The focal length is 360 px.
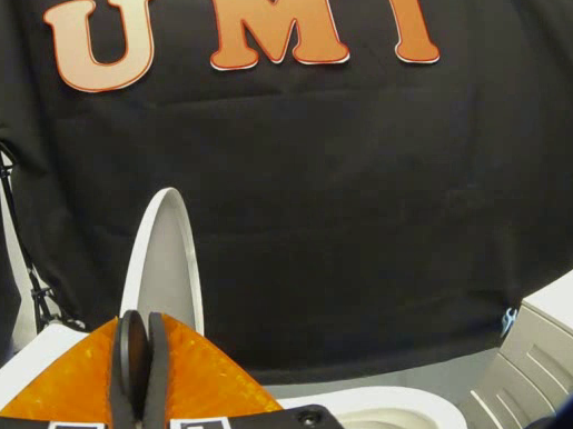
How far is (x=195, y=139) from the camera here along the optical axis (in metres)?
0.87

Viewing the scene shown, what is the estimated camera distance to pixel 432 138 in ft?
3.16

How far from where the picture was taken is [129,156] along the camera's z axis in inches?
34.12

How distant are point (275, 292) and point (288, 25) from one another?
0.84m

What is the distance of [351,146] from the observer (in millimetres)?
929

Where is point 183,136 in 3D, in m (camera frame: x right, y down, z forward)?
(-0.257, -0.228, 0.859)

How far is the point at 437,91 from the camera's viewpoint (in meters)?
0.92

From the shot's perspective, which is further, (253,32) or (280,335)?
(280,335)

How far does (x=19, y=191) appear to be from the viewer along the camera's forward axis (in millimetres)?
910

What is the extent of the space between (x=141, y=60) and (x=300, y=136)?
0.47 m

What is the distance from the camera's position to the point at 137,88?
80.5 centimetres

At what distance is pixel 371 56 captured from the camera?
33.89 inches

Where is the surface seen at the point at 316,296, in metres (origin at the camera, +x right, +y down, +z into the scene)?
(0.108, 0.282, 1.080)

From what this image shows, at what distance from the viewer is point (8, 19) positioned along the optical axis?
0.65m

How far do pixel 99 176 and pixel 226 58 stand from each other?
1.685 feet

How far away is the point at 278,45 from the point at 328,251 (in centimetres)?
64.4

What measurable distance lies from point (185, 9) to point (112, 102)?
352 millimetres

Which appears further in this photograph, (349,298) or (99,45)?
(349,298)

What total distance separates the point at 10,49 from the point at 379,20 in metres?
1.08

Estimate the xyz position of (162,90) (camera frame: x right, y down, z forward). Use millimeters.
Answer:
(-298, -360, 814)
